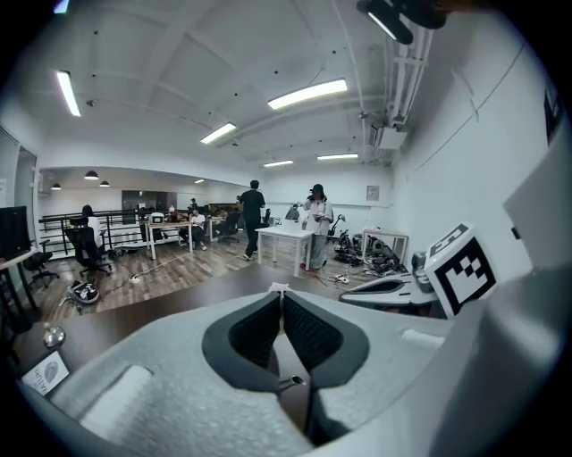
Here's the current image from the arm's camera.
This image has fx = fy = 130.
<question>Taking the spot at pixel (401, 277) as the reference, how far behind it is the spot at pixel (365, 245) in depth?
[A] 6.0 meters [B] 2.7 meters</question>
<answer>[B]</answer>
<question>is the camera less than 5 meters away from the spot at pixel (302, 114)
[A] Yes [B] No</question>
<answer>[A]</answer>
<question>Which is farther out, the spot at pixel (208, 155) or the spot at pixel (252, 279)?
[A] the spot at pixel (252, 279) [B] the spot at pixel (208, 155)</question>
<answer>[B]</answer>
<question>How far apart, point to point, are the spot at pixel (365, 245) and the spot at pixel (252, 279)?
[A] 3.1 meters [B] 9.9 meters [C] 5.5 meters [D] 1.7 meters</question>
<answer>[A]</answer>
